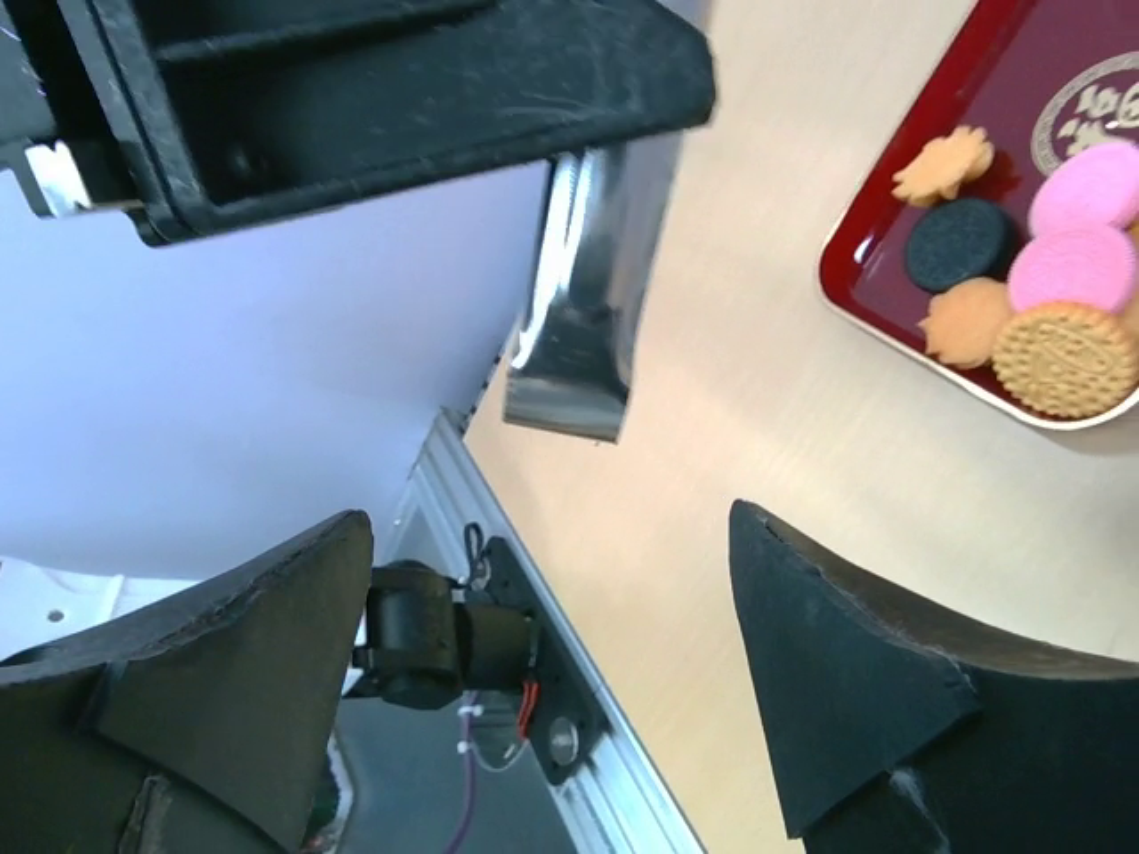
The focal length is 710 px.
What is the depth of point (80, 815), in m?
0.064
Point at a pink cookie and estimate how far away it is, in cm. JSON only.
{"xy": [1086, 265], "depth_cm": 26.1}
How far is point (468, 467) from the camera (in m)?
0.664
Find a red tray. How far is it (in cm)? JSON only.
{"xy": [1042, 72], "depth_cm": 31.5}
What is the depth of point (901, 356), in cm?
34.4
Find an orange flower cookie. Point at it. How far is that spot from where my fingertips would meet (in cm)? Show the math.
Where the fingertips would meet: pixel (548, 522), depth ≈ 14.9 cm
Orange flower cookie: pixel (967, 319), depth ≈ 30.0 cm
Ahead = object depth - fingertip depth = 30.0 - 14.9 = 15.1 cm
Right of the fingertips ≈ 17.5 cm
Down from the fingertips ≈ -6.8 cm
Straight-line distance = sqrt(ahead^2 + right^2 + down^2) = sqrt(15.1^2 + 17.5^2 + (-6.8)^2) = 24.1 cm
